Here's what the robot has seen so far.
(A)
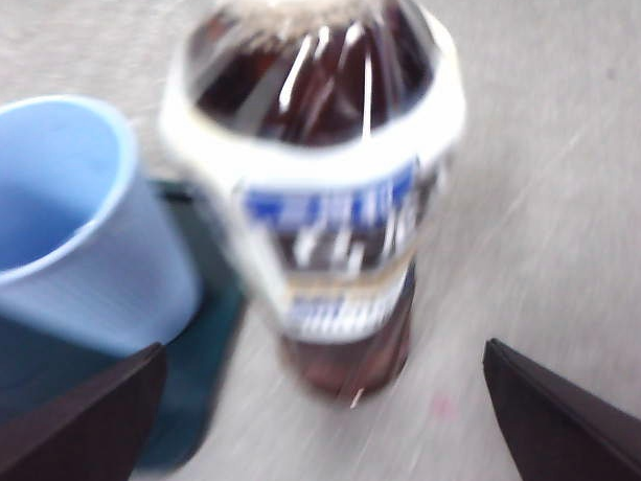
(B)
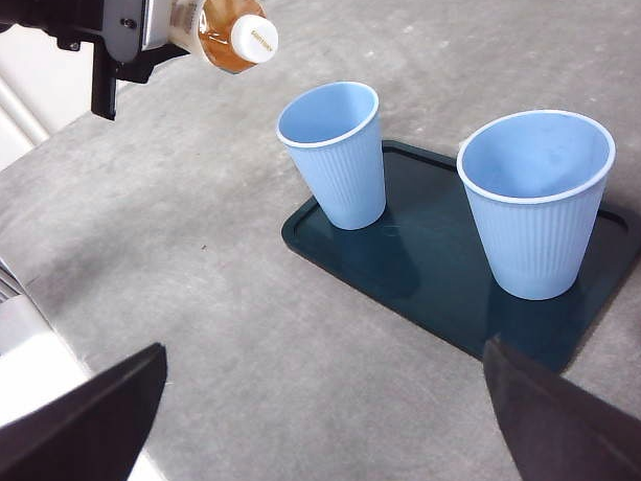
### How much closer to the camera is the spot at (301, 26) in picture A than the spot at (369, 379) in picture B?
10.1 inches

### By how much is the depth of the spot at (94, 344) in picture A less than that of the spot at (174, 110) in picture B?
18.3 inches

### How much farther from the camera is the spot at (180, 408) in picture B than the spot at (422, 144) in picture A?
11.0 inches

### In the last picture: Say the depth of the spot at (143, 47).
12.7 inches

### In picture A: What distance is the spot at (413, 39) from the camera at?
3.3 inches

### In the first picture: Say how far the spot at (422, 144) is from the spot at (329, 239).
1.0 inches

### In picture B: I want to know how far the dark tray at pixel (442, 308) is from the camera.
13.6 inches

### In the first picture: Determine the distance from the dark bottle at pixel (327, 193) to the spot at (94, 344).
8.4 inches

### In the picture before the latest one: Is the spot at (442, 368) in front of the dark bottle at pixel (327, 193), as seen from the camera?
No

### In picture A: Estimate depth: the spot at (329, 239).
3.7 inches

